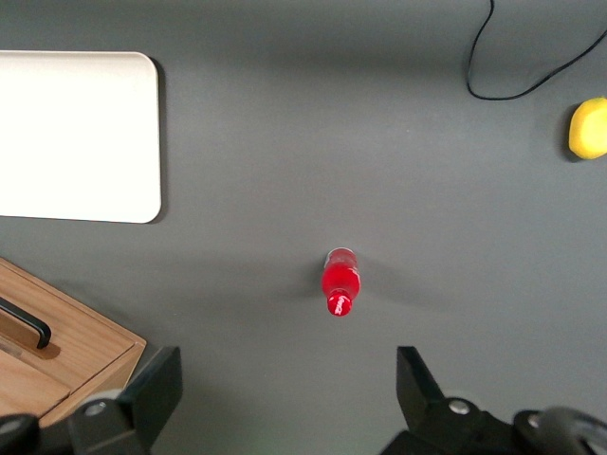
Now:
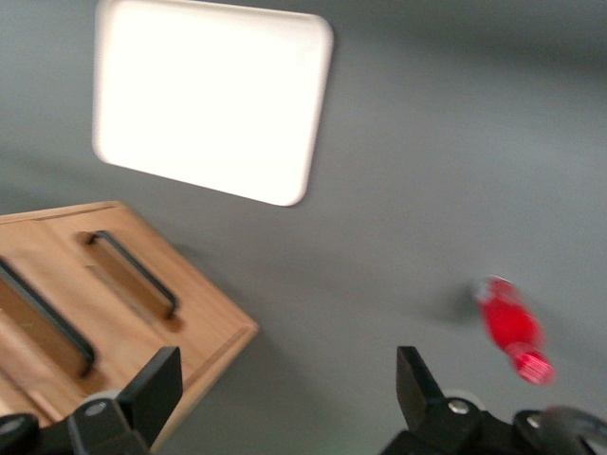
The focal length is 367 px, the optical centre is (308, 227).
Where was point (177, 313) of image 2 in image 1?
[51, 341]
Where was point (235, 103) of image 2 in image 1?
[84, 138]
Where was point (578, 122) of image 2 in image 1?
[364, 110]
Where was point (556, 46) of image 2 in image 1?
[333, 54]
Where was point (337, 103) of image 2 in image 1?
[174, 124]
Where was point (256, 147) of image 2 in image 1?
[111, 174]
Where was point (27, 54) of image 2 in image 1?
out of view
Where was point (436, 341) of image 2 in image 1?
[306, 316]
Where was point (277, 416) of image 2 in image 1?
[185, 427]
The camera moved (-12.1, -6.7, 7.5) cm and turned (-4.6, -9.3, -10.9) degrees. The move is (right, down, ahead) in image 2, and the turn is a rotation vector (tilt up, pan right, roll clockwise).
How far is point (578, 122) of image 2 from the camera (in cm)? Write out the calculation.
Same point in image 1: (364, 110)
Lens distortion: small
Without the rotation = (364, 110) rotated by (4.6, 9.3, 10.9) degrees = (455, 90)
Parallax in x = 455 − 578 = -123 px
Pixels from centre = 455 − 308 = 147 px
Depth = (focal length × move right − pixels from centre × move ahead) ÷ parallax = (367 × (-12.1) − 147 × 7.5) ÷ (-123) = (-4440.7 − 1102.5) ÷ (-123) = -5543.2 ÷ (-123) = 45.1 cm
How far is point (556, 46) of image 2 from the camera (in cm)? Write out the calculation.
Same point in image 1: (333, 54)
Lens distortion: small
Without the rotation = (333, 54) rotated by (4.6, 9.3, 10.9) degrees = (434, 25)
Parallax in x = 434 − 556 = -122 px
Pixels from centre = 434 − 308 = 126 px
Depth = (focal length × move right − pixels from centre × move ahead) ÷ parallax = (367 × (-12.1) − 126 × 7.5) ÷ (-122) = (-4440.7 − 945) ÷ (-122) = -5385.7 ÷ (-122) = 44.1 cm
